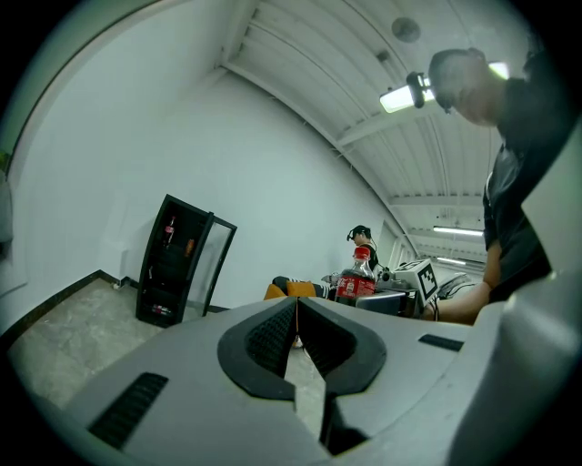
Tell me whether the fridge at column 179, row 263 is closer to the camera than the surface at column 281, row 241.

yep

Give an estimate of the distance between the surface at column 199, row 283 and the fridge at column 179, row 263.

about 352 mm

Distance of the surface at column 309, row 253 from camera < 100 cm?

nope

